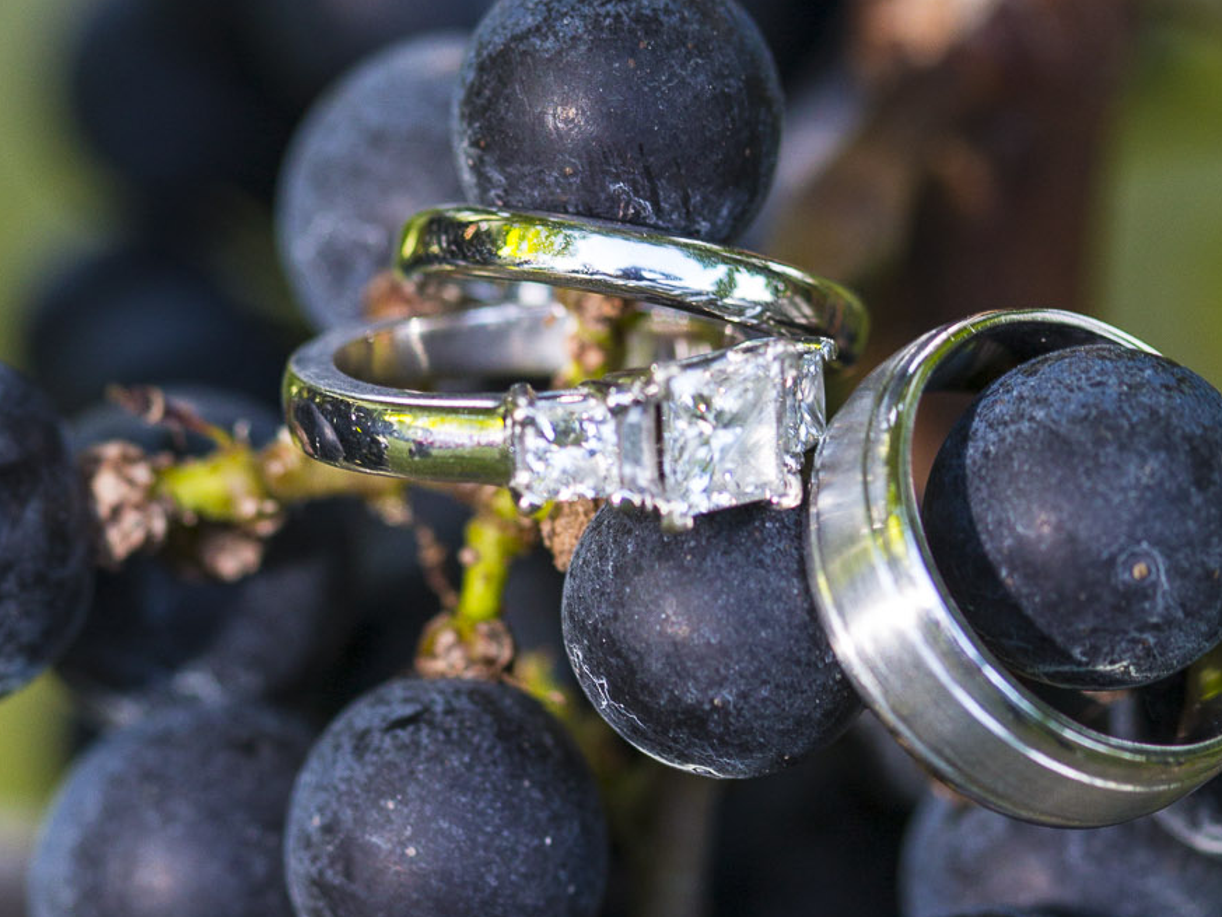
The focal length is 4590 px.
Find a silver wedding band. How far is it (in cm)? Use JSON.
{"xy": [949, 651], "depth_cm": 17.3}
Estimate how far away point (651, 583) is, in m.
0.18
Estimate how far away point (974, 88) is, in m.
0.24
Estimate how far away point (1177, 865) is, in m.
0.20
